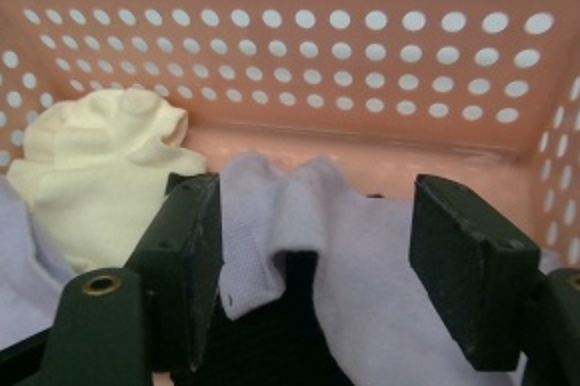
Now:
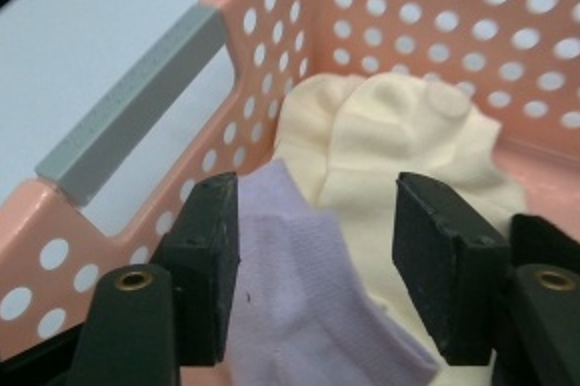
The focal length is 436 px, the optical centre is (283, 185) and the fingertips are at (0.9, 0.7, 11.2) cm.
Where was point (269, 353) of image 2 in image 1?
out of view
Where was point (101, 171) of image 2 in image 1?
out of view
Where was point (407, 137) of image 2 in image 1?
[108, 136]
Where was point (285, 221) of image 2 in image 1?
out of view
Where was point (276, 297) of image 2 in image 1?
out of view
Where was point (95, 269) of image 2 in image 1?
out of view
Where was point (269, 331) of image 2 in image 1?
out of view
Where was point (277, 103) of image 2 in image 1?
[19, 131]
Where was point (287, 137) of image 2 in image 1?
[30, 155]
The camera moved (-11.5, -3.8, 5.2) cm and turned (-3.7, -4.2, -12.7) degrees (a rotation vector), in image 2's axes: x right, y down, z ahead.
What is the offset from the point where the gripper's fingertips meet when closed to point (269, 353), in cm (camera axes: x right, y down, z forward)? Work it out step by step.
In image 1: out of view, so can't triangulate
Depth: about 13.3 cm
Right of the camera = (x - centre x) * depth / focal length = (269 - 283) * 13.3 / 436 = -0.4 cm
Down from the camera = (y - centre y) * depth / focal length = (353 - 185) * 13.3 / 436 = 5.1 cm
Offset = (right, down, depth) - fingertips = (-0.4, 5.1, 13.3) - (0.9, 0.7, 11.2) = (-1.3, 4.4, 2.1) cm
Between the fingers? no
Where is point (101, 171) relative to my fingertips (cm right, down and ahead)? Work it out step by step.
In image 1: out of view, so can't triangulate
Depth: about 12.4 cm
Right of the camera = (x - centre x) * depth / focal length = (101 - 283) * 12.4 / 436 = -5.2 cm
Down from the camera = (y - centre y) * depth / focal length = (171 - 185) * 12.4 / 436 = -0.4 cm
Offset = (right, down, depth) - fingertips = (-5.2, -0.4, 12.4) - (0.9, 0.7, 11.2) = (-6.1, -1.1, 1.2) cm
Between the fingers? no
